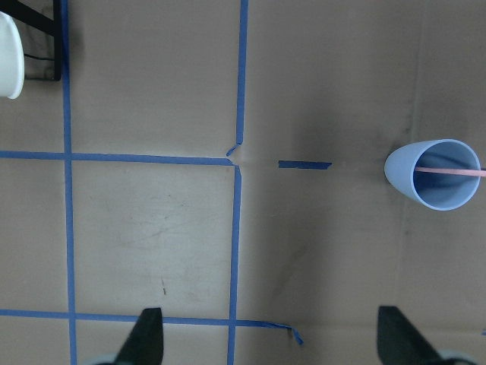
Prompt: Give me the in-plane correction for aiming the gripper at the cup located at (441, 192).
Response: About 232 millimeters to the right and 18 millimeters up.

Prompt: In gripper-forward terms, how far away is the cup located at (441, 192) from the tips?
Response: The cup located at (441, 192): 278 millimeters.

